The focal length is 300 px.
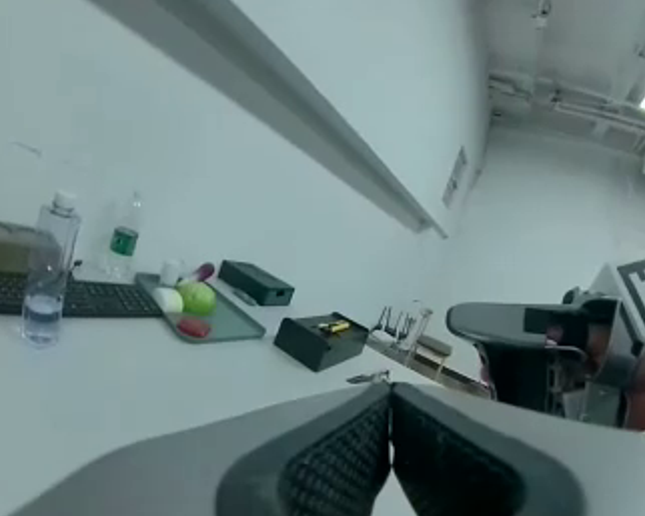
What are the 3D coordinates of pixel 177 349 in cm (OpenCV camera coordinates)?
(-29.0, 17.9, 58.7)

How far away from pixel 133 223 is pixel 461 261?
310.0 cm

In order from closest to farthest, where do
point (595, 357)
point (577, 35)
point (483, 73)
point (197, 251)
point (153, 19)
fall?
point (595, 357) → point (153, 19) → point (197, 251) → point (577, 35) → point (483, 73)

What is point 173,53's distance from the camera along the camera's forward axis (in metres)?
0.694

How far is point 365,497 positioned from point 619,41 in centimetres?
297.8

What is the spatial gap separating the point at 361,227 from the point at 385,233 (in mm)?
360

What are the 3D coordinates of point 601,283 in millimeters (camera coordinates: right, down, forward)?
(211, 23, 170)

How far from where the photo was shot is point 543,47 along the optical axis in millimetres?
1763

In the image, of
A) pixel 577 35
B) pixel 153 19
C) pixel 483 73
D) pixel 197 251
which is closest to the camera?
pixel 153 19

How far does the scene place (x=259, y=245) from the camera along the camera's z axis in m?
1.235

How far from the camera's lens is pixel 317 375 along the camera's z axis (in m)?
0.691

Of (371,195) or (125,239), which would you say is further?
(371,195)

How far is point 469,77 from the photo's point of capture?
6.478 ft

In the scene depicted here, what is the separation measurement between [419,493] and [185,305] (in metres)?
0.750

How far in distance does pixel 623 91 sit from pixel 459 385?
131.42 inches

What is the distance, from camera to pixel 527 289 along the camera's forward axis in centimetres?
267.0

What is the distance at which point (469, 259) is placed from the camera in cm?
305.9

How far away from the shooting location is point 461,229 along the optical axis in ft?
10.350

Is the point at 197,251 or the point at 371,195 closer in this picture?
the point at 197,251

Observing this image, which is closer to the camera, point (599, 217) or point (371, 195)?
point (371, 195)

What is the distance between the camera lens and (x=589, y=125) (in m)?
2.268

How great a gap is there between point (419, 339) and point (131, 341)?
255.4 cm

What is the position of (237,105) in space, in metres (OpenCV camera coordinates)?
(-0.286, -0.480, 0.908)
